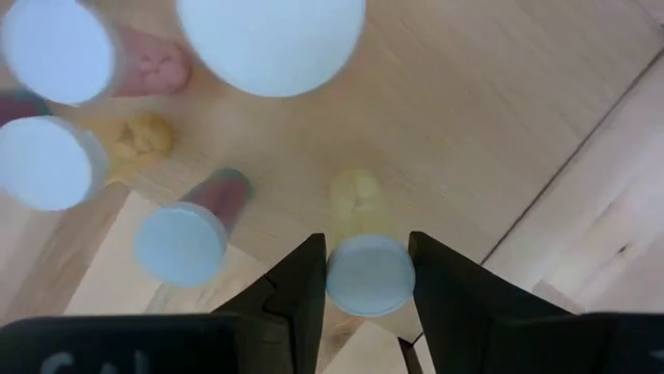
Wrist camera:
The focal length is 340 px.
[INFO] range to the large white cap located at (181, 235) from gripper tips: 2.2 inches
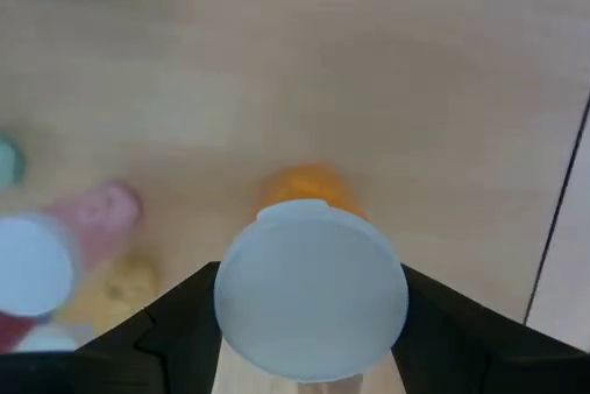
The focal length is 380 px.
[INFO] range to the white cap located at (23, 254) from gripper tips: 2.8 inches
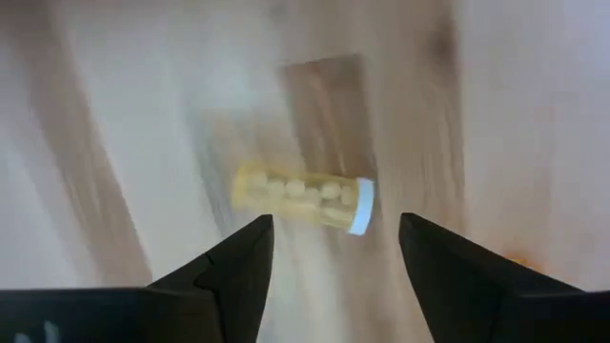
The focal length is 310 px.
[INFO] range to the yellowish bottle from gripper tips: 1.9 inches
